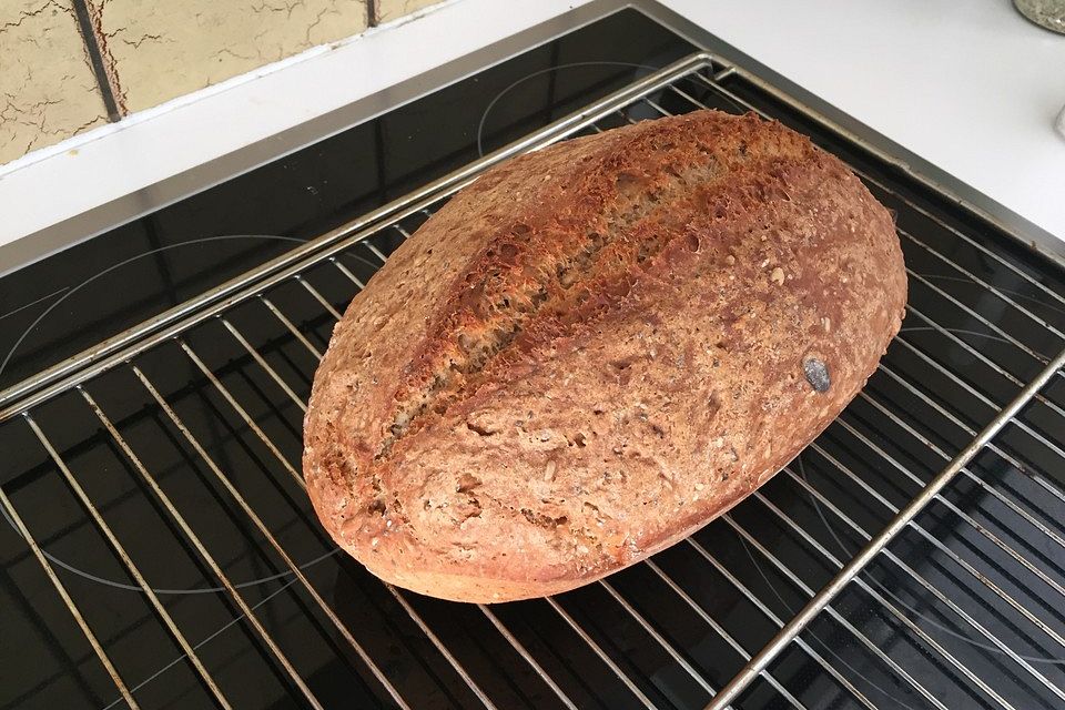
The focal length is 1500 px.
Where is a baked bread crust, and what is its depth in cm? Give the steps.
Location: (596, 355)
Opposite edges: (321, 515), (871, 195)
Size in pixels = sqrt((871 - 321)^2 + (515 - 195)^2) = 636 px
True size: about 26.0 cm
Distance from the camera = focal length * true size / size in pixels = 1500 * 26.0 / 636 = 61.3 cm
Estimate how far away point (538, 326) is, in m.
0.60
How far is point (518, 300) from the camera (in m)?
0.61
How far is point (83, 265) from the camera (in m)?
0.73
